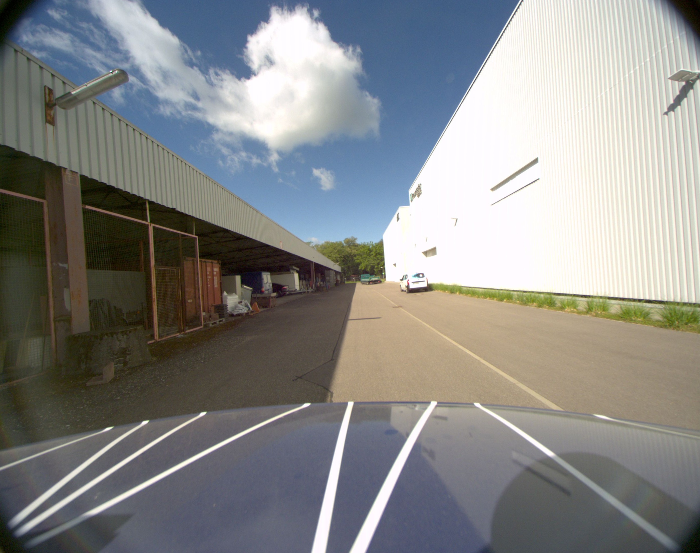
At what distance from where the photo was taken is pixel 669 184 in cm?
685

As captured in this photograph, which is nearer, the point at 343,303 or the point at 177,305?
the point at 177,305

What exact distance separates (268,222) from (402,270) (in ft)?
123

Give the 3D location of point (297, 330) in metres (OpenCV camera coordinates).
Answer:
(-1.83, 1.74, 8.31)

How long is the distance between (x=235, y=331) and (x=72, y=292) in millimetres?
4409

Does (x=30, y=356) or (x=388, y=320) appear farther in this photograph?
(x=388, y=320)

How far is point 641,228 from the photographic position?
7586 mm

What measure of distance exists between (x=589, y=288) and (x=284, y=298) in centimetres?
2059

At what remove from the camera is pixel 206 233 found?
1642cm

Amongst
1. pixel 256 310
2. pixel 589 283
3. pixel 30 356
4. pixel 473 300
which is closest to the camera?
pixel 30 356

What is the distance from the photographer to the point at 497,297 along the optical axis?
11.5 m

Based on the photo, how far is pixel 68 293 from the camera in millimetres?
4639

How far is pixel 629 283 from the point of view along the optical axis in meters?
8.04

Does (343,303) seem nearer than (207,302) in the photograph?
No

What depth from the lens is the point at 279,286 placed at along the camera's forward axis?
23.3 meters

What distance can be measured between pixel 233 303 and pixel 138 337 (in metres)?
7.03

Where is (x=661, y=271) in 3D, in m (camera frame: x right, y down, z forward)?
(9.01, -0.23, 7.15)

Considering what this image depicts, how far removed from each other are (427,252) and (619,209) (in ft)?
81.6

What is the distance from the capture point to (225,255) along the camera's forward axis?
2377 cm

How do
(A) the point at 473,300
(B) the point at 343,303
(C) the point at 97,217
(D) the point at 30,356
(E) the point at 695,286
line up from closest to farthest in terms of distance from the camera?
(D) the point at 30,356, (C) the point at 97,217, (E) the point at 695,286, (A) the point at 473,300, (B) the point at 343,303

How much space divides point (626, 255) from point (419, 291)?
609 inches

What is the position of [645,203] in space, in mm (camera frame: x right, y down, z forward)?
(8897, -2301, 7443)

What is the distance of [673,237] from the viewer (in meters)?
6.85
